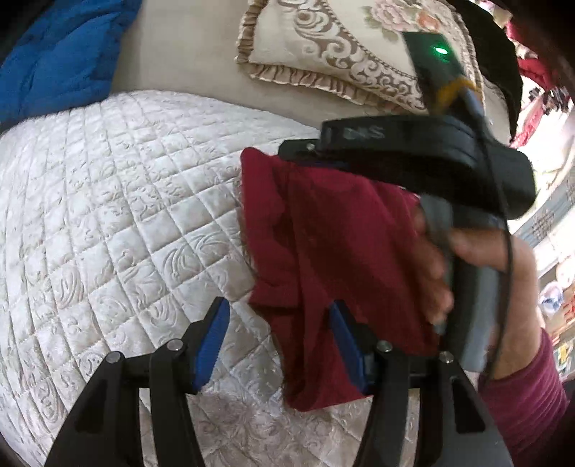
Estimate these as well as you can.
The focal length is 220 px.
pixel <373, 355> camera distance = 0.069 meters
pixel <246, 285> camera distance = 0.163 meters
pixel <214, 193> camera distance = 0.199 meters
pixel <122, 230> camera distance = 0.147 meters
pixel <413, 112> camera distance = 0.264 meters
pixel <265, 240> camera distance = 0.165 meters
